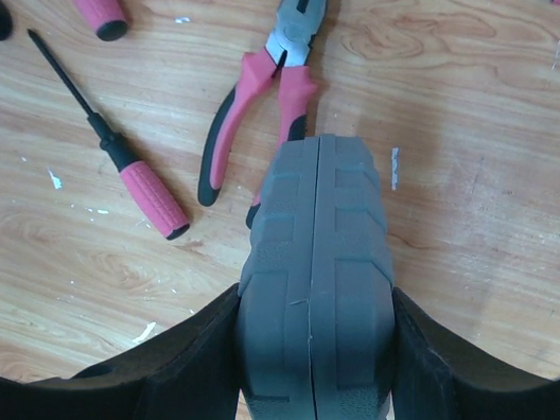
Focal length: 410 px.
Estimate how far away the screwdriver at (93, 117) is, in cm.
26.3
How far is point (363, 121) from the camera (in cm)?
24.7
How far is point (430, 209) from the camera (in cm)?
25.8
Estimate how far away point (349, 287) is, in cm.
11.4
